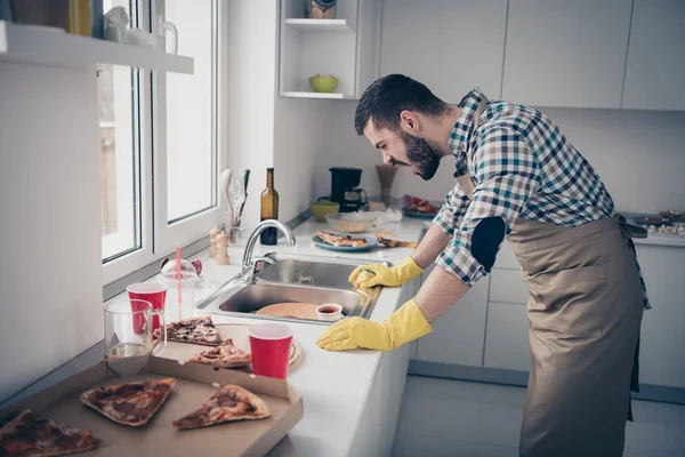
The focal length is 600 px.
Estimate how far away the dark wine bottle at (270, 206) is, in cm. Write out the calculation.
Endpoints: (270, 167), (268, 245)
True span ≈ 32.9 cm
Apparent span = √((270 − 268)² + (245 − 167)²) = 78 px
Distance = focal length × true span / apparent span = 600 × 32.9 / 78 = 253.1 cm
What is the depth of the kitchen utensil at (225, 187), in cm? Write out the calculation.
Endpoints: (228, 168), (228, 211)
True span ≈ 16.8 cm
Apparent span = 211 − 168 = 43 px
Distance = focal length × true span / apparent span = 600 × 16.8 / 43 = 234.4 cm
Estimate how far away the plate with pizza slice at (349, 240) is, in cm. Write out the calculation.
Endpoints: (312, 238), (377, 244)
True span ≈ 27.9 cm
Apparent span = √((377 − 312)² + (244 − 238)²) = 65 px
Distance = focal length × true span / apparent span = 600 × 27.9 / 65 = 257.5 cm
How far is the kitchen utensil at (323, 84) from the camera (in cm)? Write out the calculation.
Endpoints: (309, 81), (338, 84)
True span ≈ 13.5 cm
Apparent span = √((338 − 309)² + (84 − 81)²) = 29 px
Distance = focal length × true span / apparent span = 600 × 13.5 / 29 = 279.3 cm
